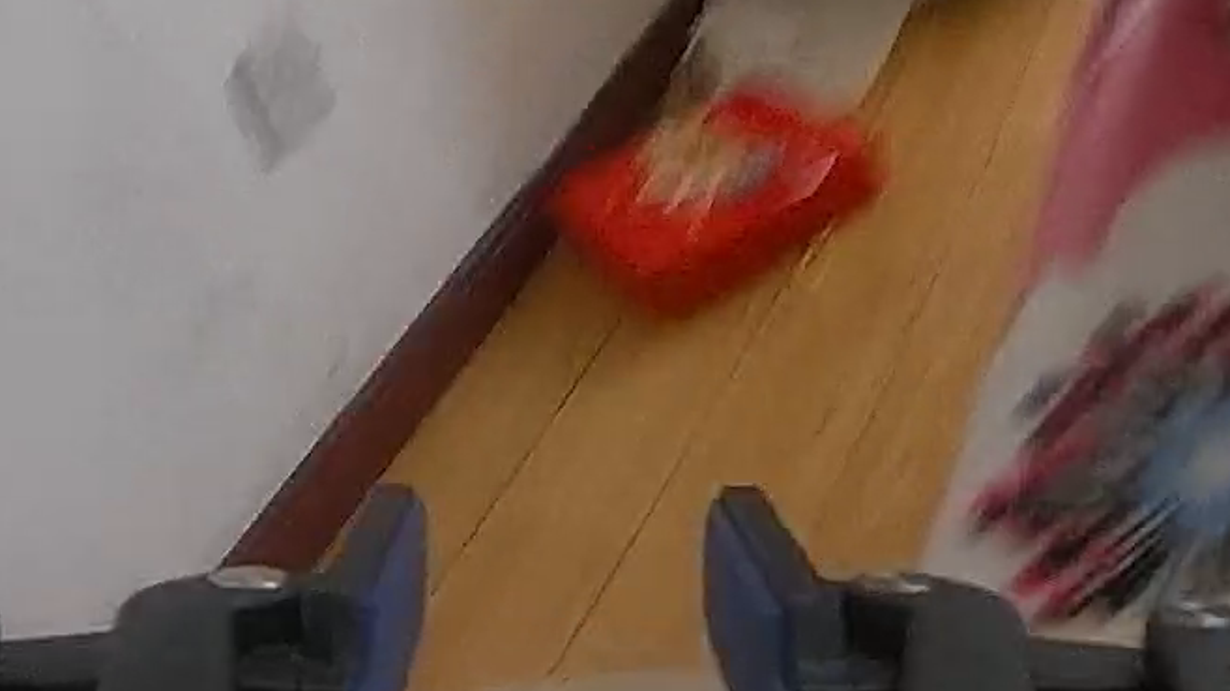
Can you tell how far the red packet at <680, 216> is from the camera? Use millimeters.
About 1313 millimeters from the camera.
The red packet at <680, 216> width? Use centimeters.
Roughly 28.9 centimeters.
